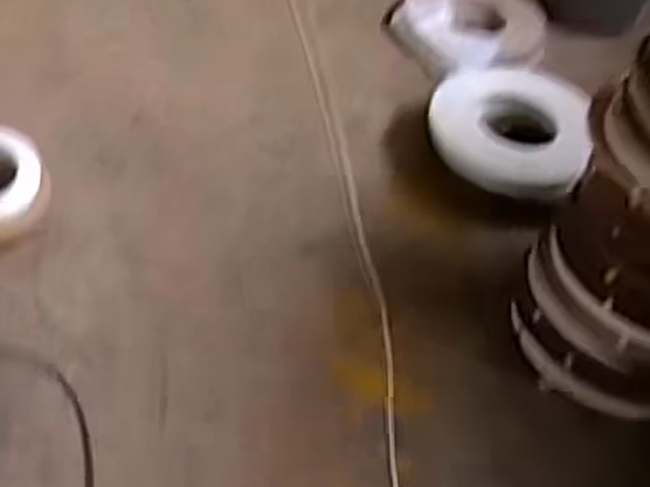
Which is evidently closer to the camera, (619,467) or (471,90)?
(619,467)

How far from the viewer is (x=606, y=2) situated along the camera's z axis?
2.613 metres

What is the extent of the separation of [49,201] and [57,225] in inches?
2.78

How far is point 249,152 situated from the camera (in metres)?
2.161

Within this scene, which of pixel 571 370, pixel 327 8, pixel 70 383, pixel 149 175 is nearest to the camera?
pixel 70 383

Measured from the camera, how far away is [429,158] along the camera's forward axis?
2.279m

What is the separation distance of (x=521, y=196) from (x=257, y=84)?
71.1 centimetres

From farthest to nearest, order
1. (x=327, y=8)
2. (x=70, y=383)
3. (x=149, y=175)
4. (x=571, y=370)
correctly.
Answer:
(x=327, y=8) → (x=149, y=175) → (x=571, y=370) → (x=70, y=383)

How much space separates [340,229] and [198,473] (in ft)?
2.248

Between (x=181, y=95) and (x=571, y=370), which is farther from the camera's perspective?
(x=181, y=95)

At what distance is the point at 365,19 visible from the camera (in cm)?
249.0

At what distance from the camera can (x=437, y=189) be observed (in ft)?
7.472

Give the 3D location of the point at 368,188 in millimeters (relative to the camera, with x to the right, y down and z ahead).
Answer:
(97, -144, 2243)

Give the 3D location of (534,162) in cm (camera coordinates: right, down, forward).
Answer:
(45.6, -19.4, 212.5)

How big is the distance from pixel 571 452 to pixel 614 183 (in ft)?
1.766

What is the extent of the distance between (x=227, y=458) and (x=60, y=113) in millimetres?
1013

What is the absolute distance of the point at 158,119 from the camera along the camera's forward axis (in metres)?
2.174

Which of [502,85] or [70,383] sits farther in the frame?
[502,85]

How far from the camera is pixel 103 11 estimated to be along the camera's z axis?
239.6 centimetres

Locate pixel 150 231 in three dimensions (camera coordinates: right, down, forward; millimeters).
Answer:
(-411, -26, 1958)

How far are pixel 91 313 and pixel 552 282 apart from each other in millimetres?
930

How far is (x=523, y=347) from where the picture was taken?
6.345 feet

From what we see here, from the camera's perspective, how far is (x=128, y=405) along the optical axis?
1.670m
